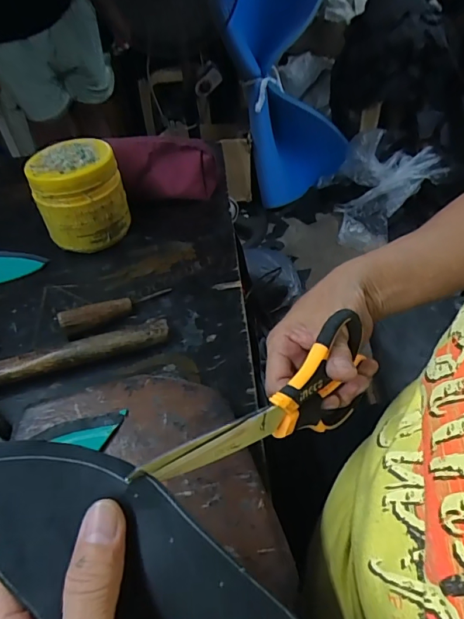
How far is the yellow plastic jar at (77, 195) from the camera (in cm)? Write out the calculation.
Endpoints: (61, 142), (98, 251)
Actual size ≈ 13.4 cm
Size in the image = sqrt((98 - 61)^2 + (251 - 142)^2) = 115 px
Focal length ≈ 440 px
Distance = focal length * actual size / size in the image = 440 * 13.4 / 115 = 51.3 cm
